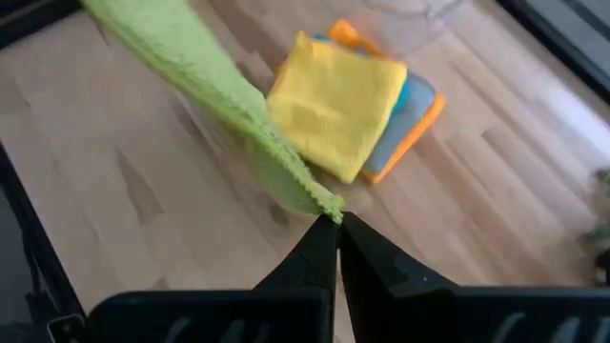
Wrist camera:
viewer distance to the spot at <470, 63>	45.8 cm.
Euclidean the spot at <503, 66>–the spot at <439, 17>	12.2 cm.
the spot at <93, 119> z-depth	42.1 cm.
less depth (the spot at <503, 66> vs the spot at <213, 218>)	The spot at <213, 218>.
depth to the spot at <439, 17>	48.0 cm.
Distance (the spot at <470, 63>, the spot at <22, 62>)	65.6 cm.
